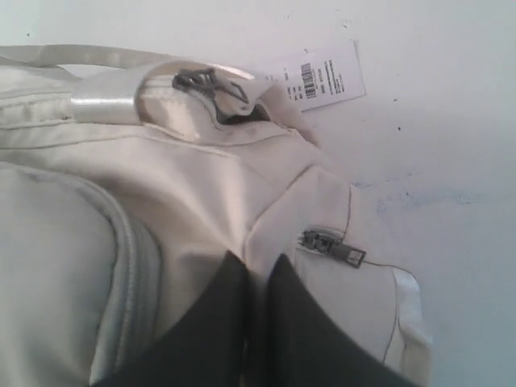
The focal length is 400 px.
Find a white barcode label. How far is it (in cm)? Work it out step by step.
Position in the image: (318, 76)
Edge pixels: (305, 52), (322, 106)
Apparent size = √((322 - 305)² + (106 - 52)²) = 57 px
Actual size ≈ 4.8 cm
Distance = focal length · actual size / apparent size = 400 · 4.8 / 57 = 33.7 cm
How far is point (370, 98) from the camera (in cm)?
30.7
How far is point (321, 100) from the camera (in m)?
0.319
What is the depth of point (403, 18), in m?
0.307
